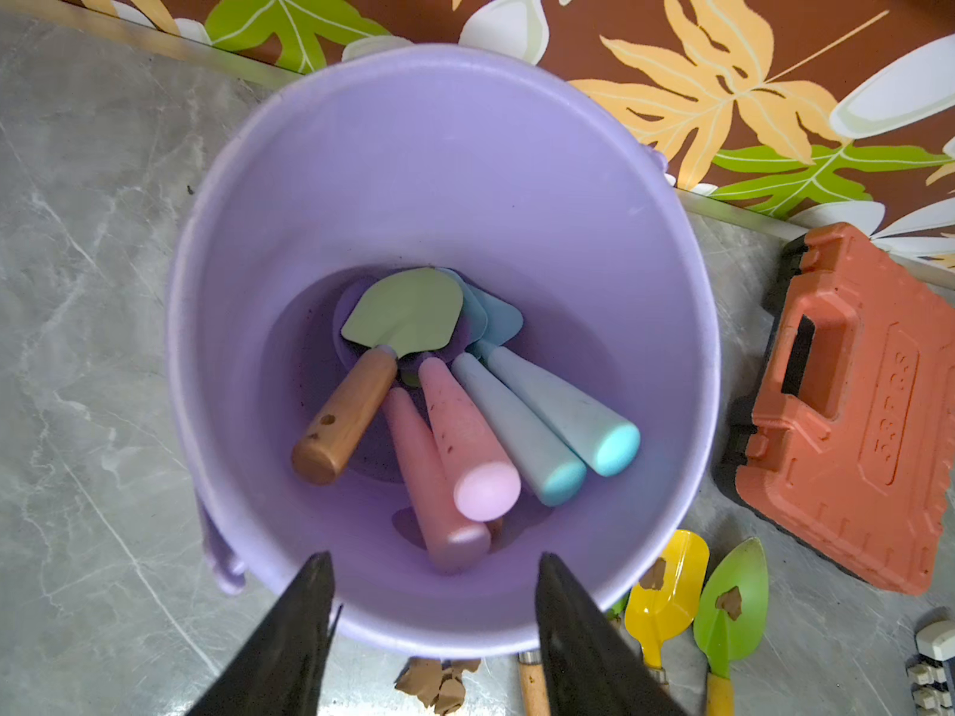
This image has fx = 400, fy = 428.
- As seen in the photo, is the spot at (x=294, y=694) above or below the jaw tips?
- below
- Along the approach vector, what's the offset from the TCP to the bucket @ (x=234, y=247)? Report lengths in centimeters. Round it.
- approx. 8 centimeters
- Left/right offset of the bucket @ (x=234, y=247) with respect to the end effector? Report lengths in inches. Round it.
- 3 inches to the left
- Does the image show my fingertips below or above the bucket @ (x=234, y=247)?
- below
